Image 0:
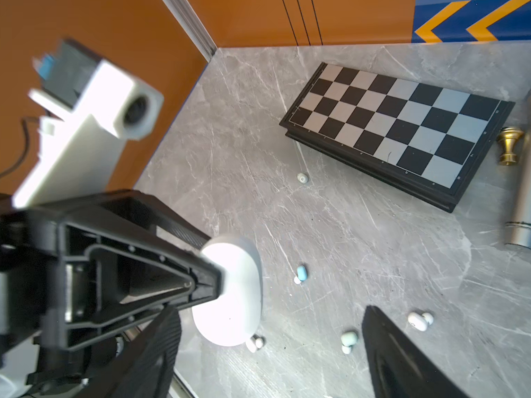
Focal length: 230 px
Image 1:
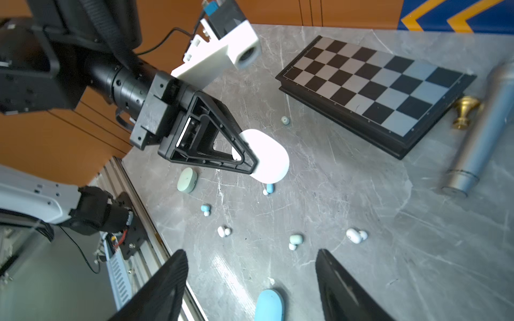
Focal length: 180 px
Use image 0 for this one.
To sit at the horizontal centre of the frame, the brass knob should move left.
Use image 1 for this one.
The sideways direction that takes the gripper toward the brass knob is right.
